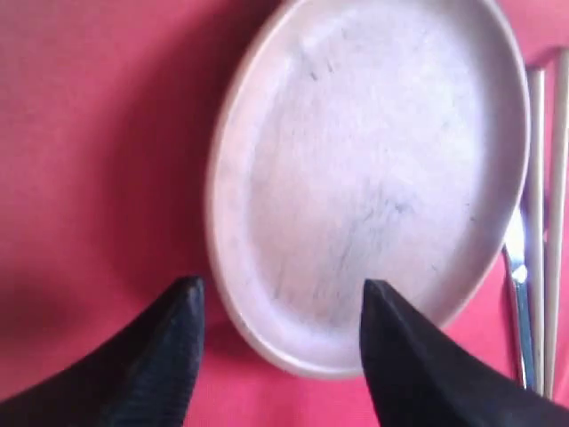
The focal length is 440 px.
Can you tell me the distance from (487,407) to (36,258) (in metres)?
0.105

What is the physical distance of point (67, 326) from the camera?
0.122 metres

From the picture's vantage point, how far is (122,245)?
12.2cm

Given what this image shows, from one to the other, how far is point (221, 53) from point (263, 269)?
67 millimetres

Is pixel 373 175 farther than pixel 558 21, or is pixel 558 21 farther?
pixel 558 21

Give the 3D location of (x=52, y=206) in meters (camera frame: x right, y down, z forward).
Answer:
(-0.057, 0.003, 0.110)

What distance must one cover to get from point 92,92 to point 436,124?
0.389ft

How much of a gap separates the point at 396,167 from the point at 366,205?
0.059 ft

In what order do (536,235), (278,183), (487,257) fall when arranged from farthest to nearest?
(536,235)
(487,257)
(278,183)

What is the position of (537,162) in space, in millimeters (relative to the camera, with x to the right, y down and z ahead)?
(128, -16, 223)

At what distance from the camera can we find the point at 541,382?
0.285 metres

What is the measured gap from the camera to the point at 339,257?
156 millimetres

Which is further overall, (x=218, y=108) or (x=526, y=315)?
(x=526, y=315)

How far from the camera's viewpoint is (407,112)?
0.155 m

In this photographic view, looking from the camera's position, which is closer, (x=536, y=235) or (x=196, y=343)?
(x=196, y=343)

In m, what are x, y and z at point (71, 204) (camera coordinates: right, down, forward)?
(-0.054, 0.003, 0.112)

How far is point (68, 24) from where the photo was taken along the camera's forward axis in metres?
0.100

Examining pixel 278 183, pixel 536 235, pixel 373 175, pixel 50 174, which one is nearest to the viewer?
pixel 50 174

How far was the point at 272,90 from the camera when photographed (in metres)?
0.126

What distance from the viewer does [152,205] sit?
0.123 m

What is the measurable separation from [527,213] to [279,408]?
160 mm

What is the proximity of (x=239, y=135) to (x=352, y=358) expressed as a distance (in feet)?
0.318

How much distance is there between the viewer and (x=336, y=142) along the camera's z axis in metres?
0.143
